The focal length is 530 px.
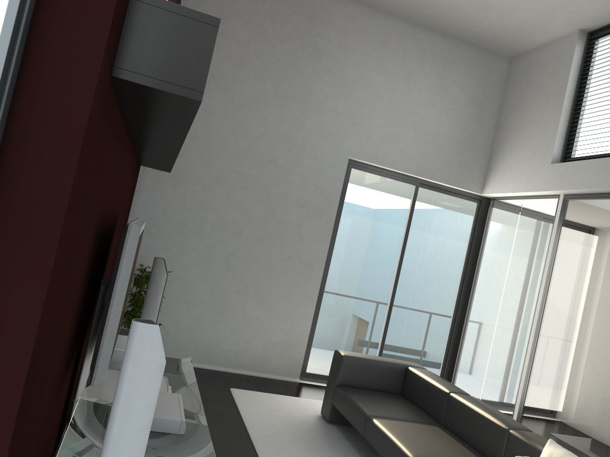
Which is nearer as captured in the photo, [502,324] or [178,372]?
[178,372]

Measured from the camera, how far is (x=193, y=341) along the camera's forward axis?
229 inches

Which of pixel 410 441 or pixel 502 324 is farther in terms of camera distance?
pixel 502 324

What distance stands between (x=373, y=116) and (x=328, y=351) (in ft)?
9.42

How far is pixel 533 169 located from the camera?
5.90m

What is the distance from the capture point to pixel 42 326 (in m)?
1.56

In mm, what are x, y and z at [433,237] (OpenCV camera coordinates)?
(1641, 110, 6720)

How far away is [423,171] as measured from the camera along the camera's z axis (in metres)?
6.51

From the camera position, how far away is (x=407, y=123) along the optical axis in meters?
6.43

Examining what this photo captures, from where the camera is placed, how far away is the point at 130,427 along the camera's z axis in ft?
6.35

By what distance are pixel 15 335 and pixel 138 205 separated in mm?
4272

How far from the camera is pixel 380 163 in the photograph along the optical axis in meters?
6.35

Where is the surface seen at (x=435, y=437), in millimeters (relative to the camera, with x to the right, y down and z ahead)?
(969, 1551, 3914)

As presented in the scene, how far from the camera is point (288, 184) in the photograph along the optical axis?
6042 millimetres

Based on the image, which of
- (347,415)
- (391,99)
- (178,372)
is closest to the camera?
(178,372)

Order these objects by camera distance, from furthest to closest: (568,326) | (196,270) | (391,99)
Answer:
(391,99) > (196,270) > (568,326)

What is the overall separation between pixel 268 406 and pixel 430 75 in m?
4.30

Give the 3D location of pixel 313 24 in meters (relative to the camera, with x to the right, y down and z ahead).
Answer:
(0.10, -2.35, 6.06)

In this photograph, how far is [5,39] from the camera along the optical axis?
134 cm

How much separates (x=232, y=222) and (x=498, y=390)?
11.5 feet

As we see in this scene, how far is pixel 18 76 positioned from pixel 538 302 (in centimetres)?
540

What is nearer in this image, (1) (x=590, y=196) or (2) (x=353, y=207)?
(1) (x=590, y=196)

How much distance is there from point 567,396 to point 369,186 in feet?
10.0
